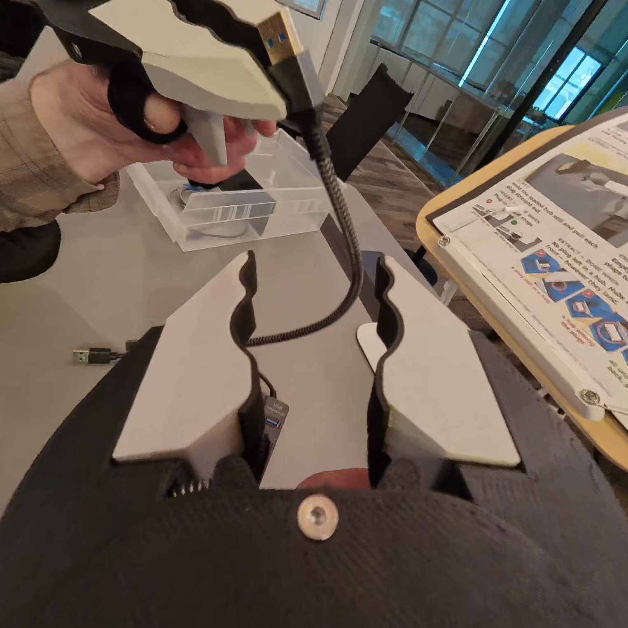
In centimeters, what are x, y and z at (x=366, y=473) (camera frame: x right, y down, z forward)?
(5.4, 15.9, 34.9)

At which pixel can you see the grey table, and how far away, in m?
(27, 344), 0.317 m

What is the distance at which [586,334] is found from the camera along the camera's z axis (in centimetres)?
28.9

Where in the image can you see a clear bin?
(263, 220)

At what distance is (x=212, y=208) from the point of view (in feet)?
1.392

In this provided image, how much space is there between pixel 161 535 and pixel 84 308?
1.258ft

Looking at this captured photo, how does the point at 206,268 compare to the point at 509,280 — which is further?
the point at 206,268

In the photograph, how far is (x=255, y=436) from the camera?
0.259ft

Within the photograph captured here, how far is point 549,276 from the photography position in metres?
0.320

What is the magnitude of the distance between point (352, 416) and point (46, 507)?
0.353 meters

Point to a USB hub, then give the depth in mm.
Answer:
(275, 414), 335 mm

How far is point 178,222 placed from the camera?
414mm

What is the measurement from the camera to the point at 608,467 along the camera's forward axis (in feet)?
5.371

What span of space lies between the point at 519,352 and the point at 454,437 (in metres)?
0.299

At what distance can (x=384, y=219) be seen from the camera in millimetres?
2594

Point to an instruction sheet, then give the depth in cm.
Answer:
[605, 257], 30.7 cm

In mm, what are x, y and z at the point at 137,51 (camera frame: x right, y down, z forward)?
(-64, -96, 115)

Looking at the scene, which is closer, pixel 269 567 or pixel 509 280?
pixel 269 567

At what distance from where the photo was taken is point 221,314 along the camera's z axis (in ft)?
0.319

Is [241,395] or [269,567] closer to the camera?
[269,567]

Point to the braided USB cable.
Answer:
(342, 220)

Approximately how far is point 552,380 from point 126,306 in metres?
0.432
